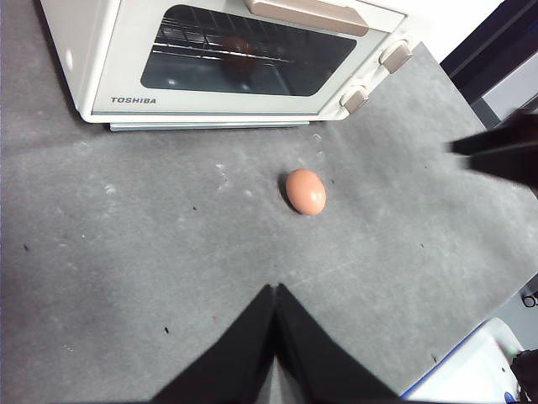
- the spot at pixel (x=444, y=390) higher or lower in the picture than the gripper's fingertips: lower
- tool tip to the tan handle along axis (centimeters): 23.4
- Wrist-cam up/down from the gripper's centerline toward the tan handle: up
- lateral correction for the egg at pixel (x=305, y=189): right
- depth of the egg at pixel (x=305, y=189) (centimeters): 44.8
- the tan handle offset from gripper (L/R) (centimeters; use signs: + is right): 2.9
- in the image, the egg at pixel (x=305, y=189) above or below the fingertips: above
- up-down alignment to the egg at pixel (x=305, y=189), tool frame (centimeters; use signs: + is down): 7.2
